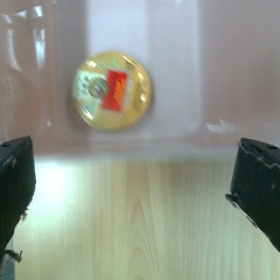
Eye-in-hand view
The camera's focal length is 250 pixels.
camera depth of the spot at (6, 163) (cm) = 7.0
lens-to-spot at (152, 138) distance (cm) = 25.1
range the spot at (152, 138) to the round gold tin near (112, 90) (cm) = 6.0
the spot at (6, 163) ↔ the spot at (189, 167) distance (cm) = 20.6
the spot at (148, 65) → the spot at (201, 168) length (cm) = 11.2
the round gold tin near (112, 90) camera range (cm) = 23.9
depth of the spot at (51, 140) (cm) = 24.3
